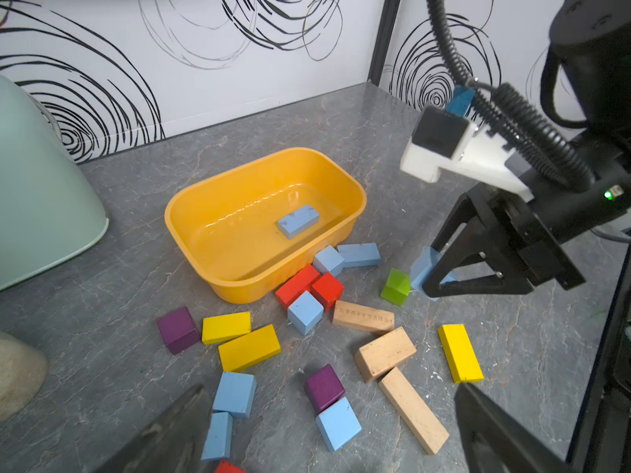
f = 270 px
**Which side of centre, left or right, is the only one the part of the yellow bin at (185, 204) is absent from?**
right

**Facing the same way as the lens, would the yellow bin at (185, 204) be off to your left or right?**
left

